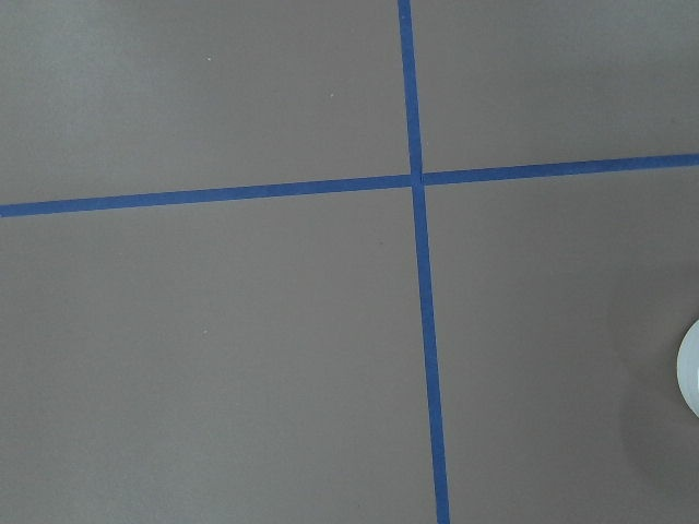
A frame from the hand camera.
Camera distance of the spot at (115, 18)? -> 41.8 centimeters
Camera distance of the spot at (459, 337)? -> 39.8 centimeters
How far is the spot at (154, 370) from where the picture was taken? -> 40.4 centimeters
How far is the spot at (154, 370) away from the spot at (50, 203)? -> 16.1 centimeters
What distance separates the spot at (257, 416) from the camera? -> 40.0 centimeters
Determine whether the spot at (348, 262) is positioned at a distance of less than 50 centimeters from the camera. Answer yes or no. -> yes
